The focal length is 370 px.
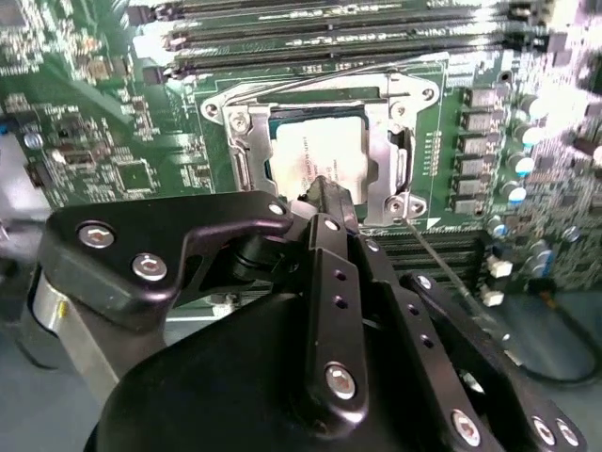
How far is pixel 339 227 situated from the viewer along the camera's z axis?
0.126m

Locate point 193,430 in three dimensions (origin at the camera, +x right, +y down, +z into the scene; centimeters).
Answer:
(-1.6, 3.0, 5.4)

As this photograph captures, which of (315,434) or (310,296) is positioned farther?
(310,296)

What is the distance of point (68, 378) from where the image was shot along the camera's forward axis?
0.646 ft

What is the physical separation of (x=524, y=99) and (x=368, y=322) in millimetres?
128

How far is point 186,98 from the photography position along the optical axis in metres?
0.164

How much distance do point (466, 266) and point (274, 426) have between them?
0.568 ft

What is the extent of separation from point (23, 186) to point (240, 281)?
0.558 ft

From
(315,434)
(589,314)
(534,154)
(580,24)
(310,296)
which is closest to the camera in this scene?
(315,434)

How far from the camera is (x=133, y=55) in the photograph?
15.5cm

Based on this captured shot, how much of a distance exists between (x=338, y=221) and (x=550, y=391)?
0.446 ft

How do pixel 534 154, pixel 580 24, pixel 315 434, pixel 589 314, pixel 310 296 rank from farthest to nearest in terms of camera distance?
1. pixel 589 314
2. pixel 534 154
3. pixel 580 24
4. pixel 310 296
5. pixel 315 434

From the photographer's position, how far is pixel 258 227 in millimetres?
107

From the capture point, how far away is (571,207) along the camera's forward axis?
0.614ft

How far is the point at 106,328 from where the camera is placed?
2.75 inches

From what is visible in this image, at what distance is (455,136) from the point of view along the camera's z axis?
170mm

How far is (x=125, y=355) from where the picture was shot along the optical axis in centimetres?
6.7

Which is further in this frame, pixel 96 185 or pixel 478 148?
pixel 96 185

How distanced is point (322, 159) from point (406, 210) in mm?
52

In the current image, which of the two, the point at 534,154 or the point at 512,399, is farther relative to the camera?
the point at 534,154

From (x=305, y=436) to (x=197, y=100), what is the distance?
0.144 meters

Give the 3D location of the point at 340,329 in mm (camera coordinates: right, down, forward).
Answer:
(8, 22, 76)

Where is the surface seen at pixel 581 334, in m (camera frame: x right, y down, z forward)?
(0.143, 0.057, 0.187)
